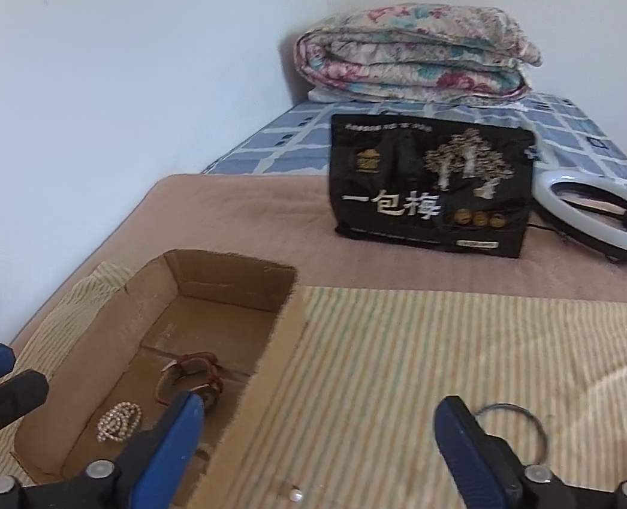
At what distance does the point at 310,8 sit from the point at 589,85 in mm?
1175

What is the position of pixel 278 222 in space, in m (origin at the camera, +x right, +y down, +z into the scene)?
(-0.049, -0.045, 0.513)

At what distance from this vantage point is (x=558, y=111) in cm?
99.2

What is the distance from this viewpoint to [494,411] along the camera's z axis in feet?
0.797

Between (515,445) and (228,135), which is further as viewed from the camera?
(228,135)

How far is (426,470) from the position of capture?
0.216 metres

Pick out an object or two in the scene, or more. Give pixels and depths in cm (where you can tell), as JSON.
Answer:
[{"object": "ring light", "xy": [606, 219]}, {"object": "box", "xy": [279, 336], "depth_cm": 27.2}, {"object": "metal bangle", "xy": [522, 429]}]

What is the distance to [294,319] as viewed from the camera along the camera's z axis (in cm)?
30.6

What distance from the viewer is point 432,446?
0.230m

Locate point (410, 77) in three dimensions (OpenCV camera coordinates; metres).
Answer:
(0.289, -0.542, 0.998)

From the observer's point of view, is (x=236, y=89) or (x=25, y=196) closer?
(x=25, y=196)

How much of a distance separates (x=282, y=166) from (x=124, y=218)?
0.314m

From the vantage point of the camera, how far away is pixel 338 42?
99.1 cm

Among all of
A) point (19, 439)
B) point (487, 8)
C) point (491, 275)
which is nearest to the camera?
point (19, 439)

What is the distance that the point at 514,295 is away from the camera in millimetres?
341

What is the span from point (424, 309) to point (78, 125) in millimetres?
568

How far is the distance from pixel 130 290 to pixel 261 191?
30.7 centimetres

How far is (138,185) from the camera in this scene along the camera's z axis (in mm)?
627
